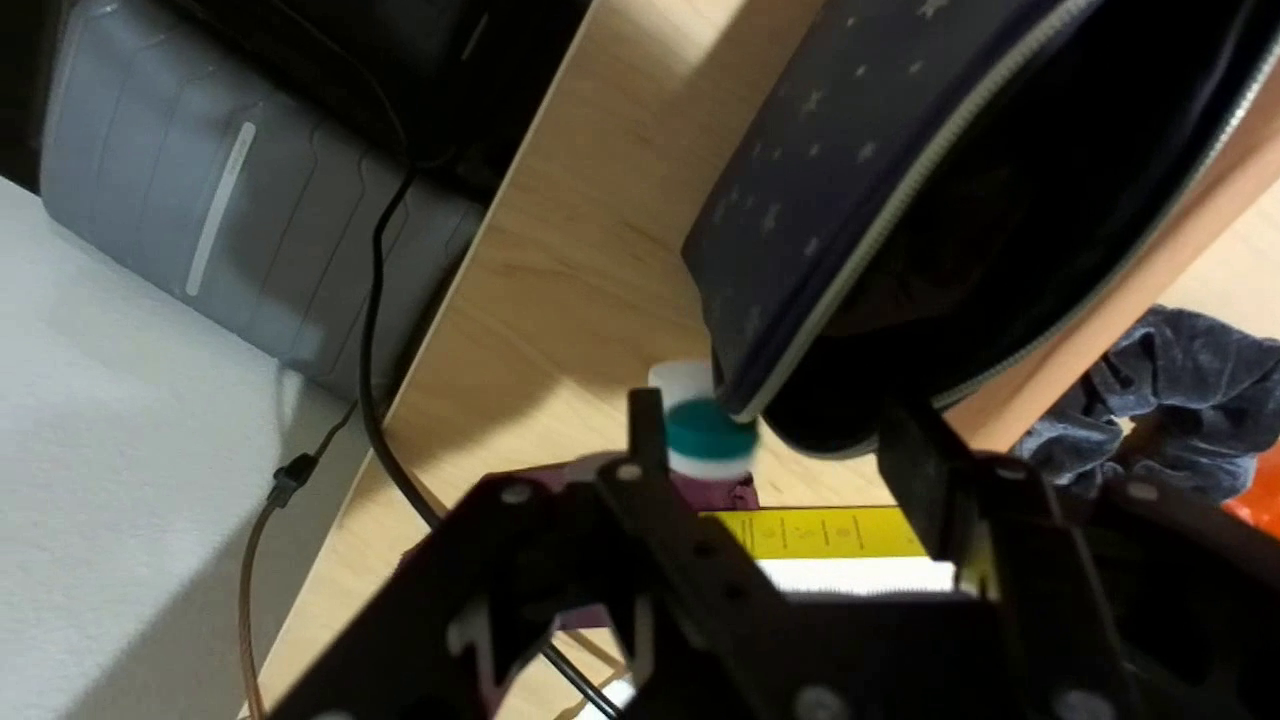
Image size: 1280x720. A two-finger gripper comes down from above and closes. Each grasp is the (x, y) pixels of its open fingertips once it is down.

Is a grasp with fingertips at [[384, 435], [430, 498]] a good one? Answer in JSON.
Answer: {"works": false, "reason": "slips"}

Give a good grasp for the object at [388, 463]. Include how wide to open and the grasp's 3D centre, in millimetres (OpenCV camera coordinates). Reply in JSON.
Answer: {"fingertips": [[386, 490], [430, 443]], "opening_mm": 37, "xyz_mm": [-106, 48, 329]}

